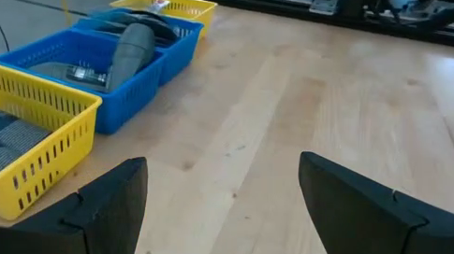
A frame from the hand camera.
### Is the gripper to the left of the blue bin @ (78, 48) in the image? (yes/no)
no

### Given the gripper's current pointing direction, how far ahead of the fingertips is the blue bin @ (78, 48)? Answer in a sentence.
In the gripper's forward direction, the gap from the tips to the blue bin @ (78, 48) measures 297mm.

